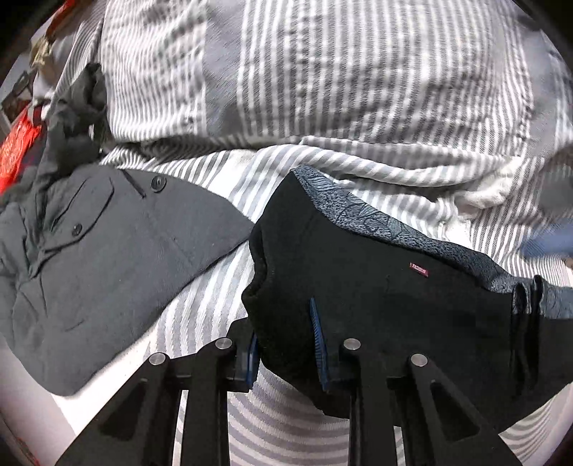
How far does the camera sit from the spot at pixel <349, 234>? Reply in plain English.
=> Measured from the camera, the spot at pixel <349, 234> is 20.8 centimeters away.
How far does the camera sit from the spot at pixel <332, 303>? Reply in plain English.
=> Measured from the camera, the spot at pixel <332, 303> is 17.0 centimeters away.
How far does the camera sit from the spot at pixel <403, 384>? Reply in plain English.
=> Measured from the camera, the spot at pixel <403, 384> is 5.7 centimeters away.
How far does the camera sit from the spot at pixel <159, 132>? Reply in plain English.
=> Measured from the camera, the spot at pixel <159, 132> is 26.4 centimeters away.
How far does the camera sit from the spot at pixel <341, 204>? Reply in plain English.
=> Measured from the camera, the spot at pixel <341, 204> is 21.9 centimeters away.
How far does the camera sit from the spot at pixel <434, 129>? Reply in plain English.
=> Measured from the camera, the spot at pixel <434, 129> is 18.4 centimeters away.
